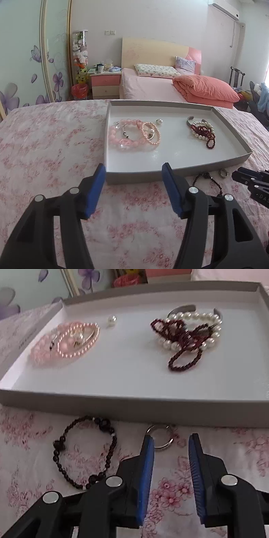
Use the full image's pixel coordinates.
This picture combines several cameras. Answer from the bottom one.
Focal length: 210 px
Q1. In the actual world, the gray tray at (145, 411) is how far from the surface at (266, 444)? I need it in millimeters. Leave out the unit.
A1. 91

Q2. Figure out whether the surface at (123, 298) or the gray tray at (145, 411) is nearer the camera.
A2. gray tray at (145, 411)

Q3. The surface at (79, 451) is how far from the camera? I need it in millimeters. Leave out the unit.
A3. 169

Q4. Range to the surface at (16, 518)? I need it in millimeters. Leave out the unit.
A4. 142

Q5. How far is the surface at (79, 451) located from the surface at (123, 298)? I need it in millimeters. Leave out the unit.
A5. 237

